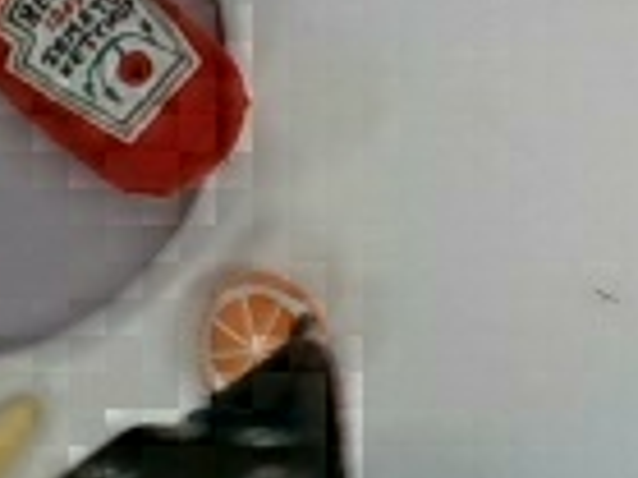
Q1. For the log: distance between the orange slice at x=254, y=319 and the ketchup bottle at x=29, y=16 (metres)? Reply in plain English.
A1. Around 0.158m.

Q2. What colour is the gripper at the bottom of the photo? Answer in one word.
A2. Black

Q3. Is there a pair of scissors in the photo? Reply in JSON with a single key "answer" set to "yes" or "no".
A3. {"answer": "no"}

Q4. What's the range from the camera to the surface at x=48, y=232 (metres)? Reply in plain English.
A4. Maybe 0.580m.

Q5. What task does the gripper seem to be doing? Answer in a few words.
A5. Picking up an orange slice

Q6. Depth of the surface at x=6, y=25 from the viewer (metres)? Reply in plain English.
A6. 0.531m, roughly.

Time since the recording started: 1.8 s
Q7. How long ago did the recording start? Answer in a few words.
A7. 1.8 seconds ago

